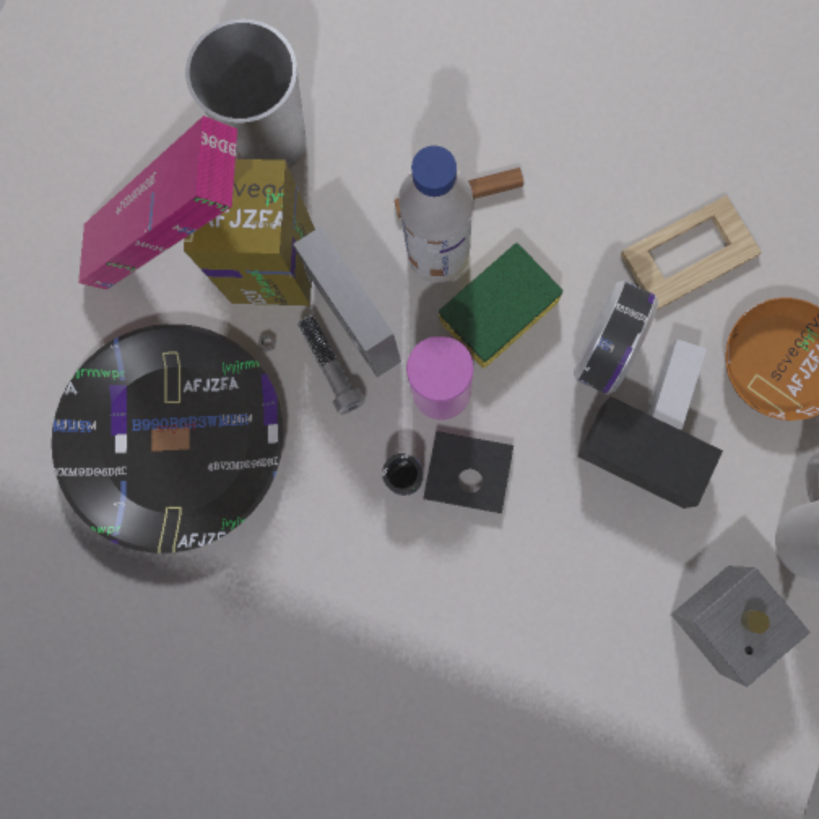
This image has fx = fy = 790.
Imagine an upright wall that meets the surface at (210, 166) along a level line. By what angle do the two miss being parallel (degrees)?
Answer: 49
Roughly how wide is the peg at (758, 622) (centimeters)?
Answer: 1.6
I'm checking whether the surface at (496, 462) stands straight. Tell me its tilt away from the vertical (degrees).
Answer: 90
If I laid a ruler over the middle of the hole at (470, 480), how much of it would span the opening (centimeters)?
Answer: 2.0
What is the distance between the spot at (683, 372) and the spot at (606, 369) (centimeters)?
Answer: 8.1
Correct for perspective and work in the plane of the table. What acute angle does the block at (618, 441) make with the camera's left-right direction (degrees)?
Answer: 27
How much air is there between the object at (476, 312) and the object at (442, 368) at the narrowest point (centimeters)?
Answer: 1.3
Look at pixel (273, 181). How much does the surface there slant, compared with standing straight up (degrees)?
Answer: 90
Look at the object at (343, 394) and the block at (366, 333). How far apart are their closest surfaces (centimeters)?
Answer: 1.5
